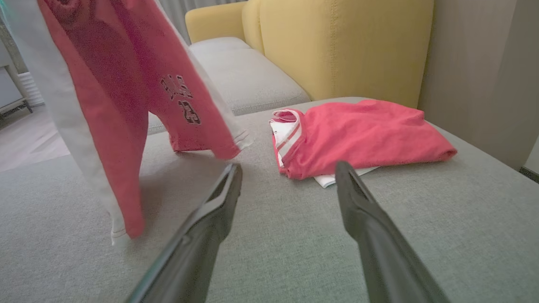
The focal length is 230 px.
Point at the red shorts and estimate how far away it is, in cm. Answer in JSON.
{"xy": [99, 56], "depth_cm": 19.4}
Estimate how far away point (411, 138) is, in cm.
27.5
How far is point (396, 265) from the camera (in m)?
0.059
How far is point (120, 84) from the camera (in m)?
0.218
